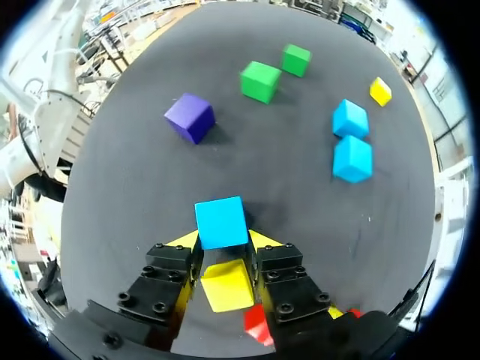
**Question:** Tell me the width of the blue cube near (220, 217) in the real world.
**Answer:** 0.03 metres

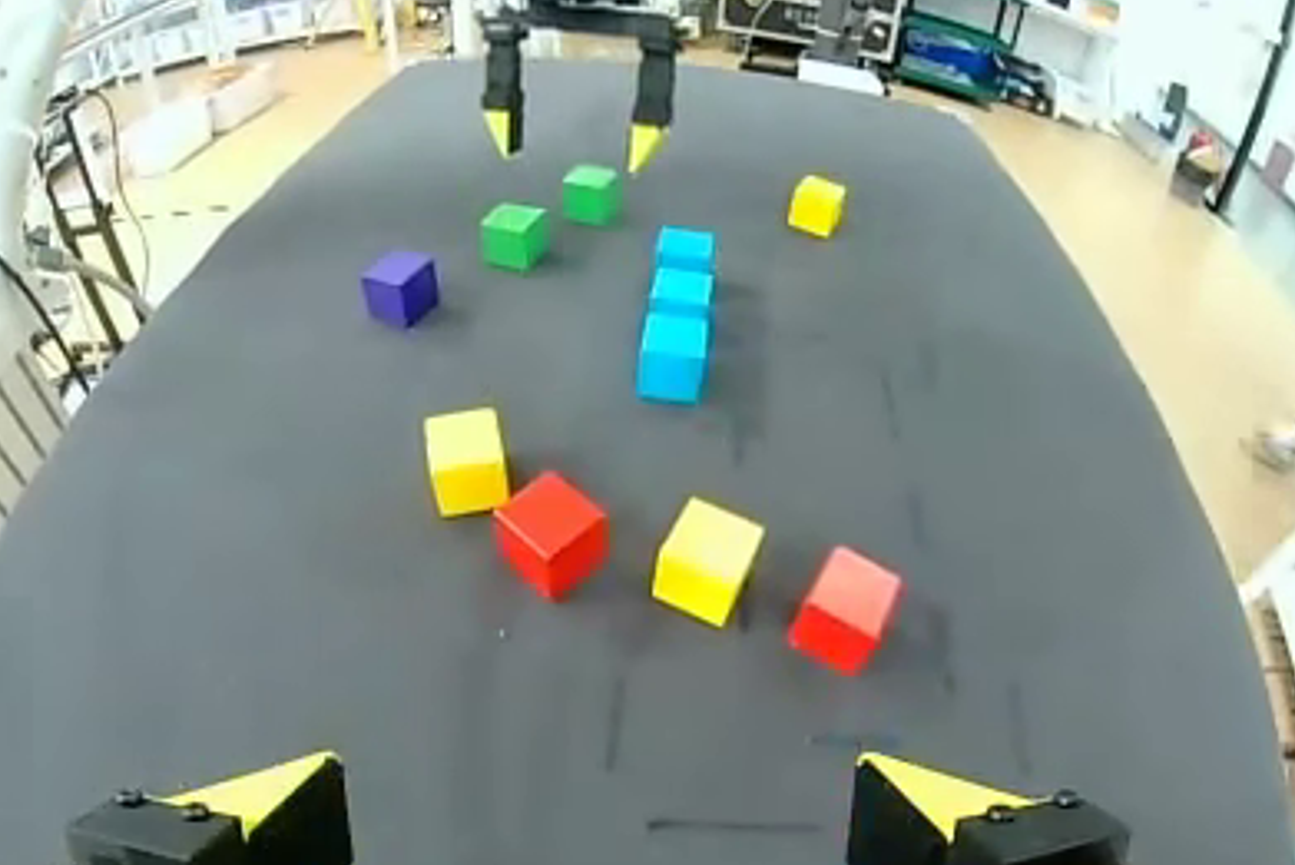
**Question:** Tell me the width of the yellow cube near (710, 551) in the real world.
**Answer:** 0.03 metres

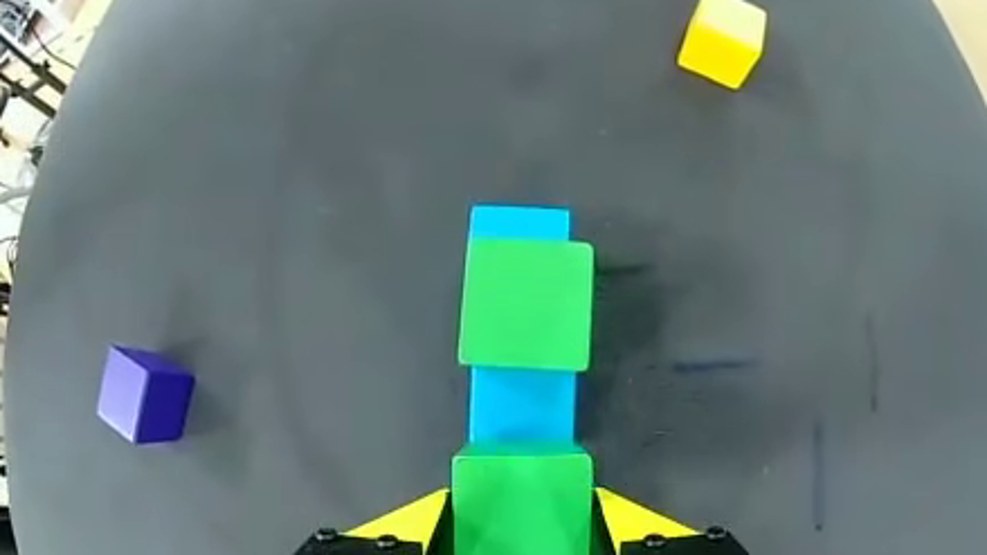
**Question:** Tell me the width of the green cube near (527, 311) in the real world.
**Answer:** 0.03 metres

